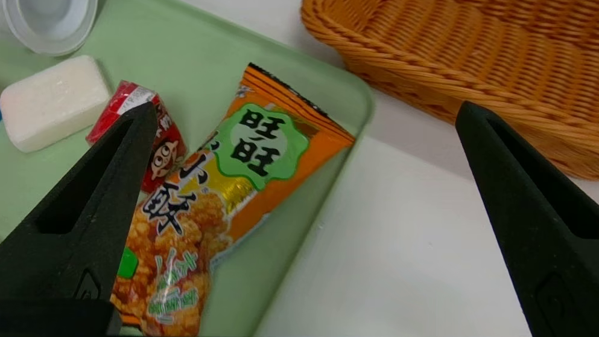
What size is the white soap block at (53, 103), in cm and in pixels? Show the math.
Physical size ≈ 8.5 cm
Edges: (5, 126), (104, 81)
Size in the image = √((104 − 5)² + (126 − 81)²) = 109 px
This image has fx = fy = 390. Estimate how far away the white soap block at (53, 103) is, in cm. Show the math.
Distance = focal length × physical size / size in the image = 390 × 8.5 / 109 = 30.4 cm
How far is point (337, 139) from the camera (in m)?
0.305
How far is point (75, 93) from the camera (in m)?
0.326
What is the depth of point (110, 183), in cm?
8.4
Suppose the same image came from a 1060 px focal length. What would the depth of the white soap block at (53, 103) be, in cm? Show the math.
Distance = focal length × physical size / size in the image = 1060 × 8.5 / 109 = 82.7 cm
